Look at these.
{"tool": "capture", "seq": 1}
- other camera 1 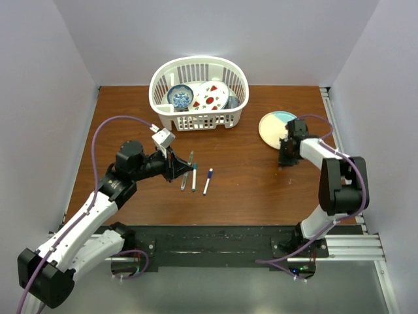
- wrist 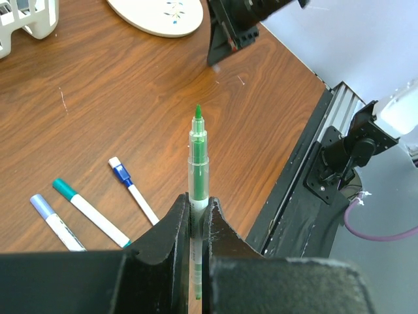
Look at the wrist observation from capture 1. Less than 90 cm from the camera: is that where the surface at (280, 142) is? Yes
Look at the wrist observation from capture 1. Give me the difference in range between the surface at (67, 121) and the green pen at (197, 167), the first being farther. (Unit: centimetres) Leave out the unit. 23.6
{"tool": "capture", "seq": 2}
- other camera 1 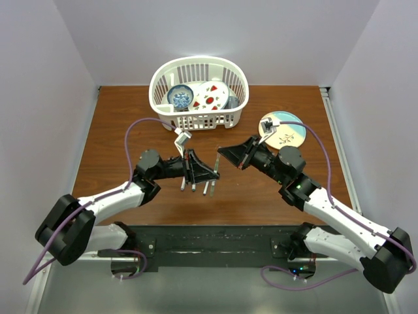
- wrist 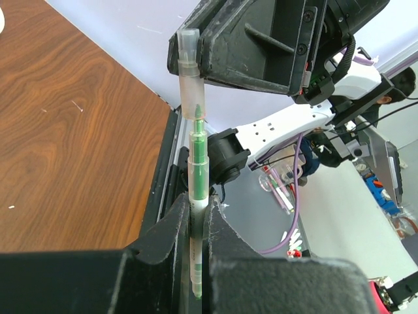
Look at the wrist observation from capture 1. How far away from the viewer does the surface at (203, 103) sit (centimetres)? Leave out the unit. 46.8
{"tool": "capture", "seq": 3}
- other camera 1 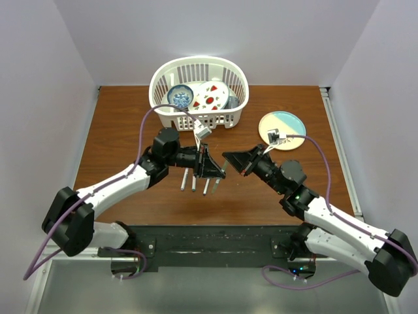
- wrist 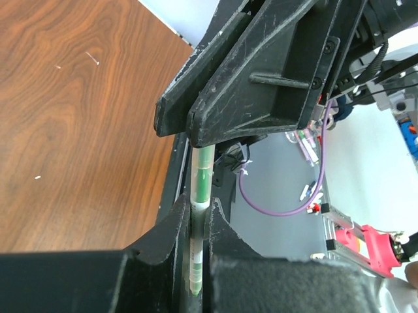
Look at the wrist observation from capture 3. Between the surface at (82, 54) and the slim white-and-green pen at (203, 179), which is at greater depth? surface at (82, 54)
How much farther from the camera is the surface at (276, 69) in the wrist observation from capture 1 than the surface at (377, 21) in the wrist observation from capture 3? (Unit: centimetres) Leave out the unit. 43.7
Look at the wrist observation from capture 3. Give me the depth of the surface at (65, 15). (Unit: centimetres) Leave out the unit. 39.2
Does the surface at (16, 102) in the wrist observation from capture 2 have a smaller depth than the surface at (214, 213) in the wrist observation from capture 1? No
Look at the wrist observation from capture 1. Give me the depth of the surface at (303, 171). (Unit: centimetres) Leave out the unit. 50.3
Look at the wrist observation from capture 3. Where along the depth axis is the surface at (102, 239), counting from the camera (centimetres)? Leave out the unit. 31.2
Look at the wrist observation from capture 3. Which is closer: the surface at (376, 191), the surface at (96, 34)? surface at (96, 34)
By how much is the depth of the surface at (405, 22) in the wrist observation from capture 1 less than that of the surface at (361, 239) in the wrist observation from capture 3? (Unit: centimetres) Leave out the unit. 34.0
